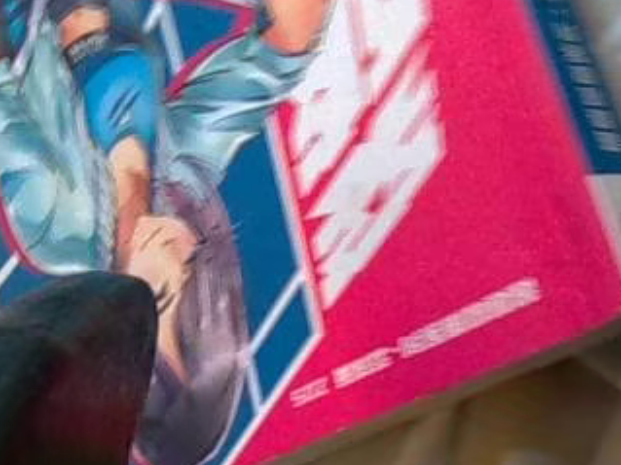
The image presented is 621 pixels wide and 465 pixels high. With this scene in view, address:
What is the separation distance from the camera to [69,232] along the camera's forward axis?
0.619 ft

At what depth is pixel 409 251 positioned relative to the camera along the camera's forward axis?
111 millimetres

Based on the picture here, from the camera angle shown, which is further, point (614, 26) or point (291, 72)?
point (291, 72)

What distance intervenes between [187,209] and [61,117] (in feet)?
0.185

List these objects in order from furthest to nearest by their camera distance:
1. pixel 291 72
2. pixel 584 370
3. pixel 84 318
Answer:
1. pixel 291 72
2. pixel 584 370
3. pixel 84 318

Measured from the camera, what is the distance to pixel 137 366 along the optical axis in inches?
3.73

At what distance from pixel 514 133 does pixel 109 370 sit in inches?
2.18

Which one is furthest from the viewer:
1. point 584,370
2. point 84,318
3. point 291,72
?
point 291,72

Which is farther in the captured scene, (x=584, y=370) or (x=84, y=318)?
(x=584, y=370)

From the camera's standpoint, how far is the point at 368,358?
116 mm

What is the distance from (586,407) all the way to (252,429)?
0.061m

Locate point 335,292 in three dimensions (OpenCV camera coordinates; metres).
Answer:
(0.004, 0.010, 0.124)

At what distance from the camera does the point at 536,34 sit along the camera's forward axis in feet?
0.322

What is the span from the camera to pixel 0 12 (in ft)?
0.715

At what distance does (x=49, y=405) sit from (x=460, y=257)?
2.19 inches

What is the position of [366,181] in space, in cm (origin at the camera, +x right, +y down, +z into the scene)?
(0.9, -0.7, 12.0)

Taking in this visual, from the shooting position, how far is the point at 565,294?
0.088m

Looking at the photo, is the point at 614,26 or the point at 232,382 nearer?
the point at 614,26

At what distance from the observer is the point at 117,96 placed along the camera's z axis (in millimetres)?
180

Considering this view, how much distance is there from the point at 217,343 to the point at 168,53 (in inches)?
2.41

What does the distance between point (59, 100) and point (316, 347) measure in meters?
0.105

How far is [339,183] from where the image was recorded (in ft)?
0.412

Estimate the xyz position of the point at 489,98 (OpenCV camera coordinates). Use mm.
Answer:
(23, -17, 101)
